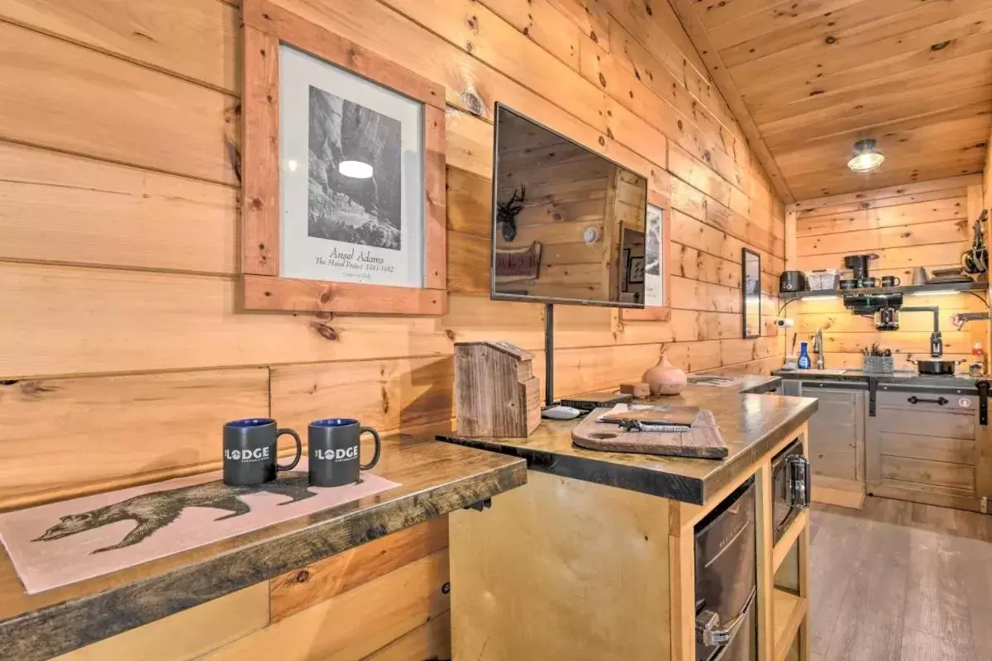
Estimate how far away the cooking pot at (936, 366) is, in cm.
360.4
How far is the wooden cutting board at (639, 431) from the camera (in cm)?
107.5
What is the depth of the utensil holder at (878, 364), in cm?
382.4
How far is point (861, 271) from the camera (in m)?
4.207
